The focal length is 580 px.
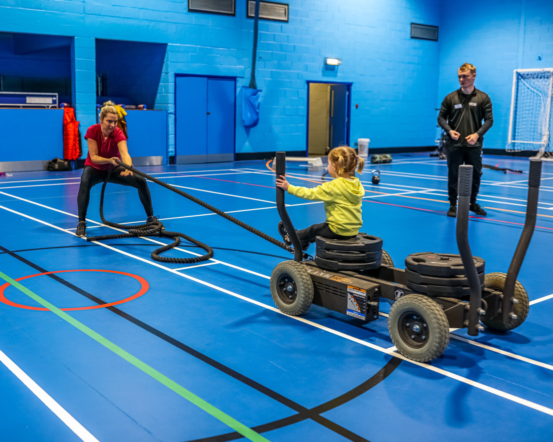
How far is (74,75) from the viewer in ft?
47.4

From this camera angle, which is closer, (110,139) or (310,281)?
(310,281)

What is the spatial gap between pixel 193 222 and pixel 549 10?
678 inches

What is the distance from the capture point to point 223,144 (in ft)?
57.0

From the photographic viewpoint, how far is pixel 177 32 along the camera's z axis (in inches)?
623

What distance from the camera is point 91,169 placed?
6.77 m

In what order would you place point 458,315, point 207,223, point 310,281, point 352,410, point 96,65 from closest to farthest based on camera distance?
point 352,410
point 458,315
point 310,281
point 207,223
point 96,65

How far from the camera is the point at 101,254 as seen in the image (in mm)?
5777

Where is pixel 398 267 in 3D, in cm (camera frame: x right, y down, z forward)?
(114, 43, 541)

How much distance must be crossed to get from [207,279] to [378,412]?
2487 mm

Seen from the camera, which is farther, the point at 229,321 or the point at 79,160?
the point at 79,160

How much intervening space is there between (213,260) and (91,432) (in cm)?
315

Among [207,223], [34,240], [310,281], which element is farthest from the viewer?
[207,223]

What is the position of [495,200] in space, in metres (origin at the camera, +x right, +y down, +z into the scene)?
(3.82, -0.35, 10.07)

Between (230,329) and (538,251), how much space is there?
12.7 ft

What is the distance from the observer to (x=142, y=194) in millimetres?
6910

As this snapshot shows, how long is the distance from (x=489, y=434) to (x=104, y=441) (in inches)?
66.4

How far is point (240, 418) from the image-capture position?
8.79 feet

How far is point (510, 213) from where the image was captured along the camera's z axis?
8.67 meters

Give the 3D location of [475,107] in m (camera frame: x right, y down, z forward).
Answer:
(2.85, -1.62, 8.27)

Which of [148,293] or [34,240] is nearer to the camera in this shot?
[148,293]

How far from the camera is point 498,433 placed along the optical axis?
258cm

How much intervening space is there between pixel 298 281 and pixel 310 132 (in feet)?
64.1
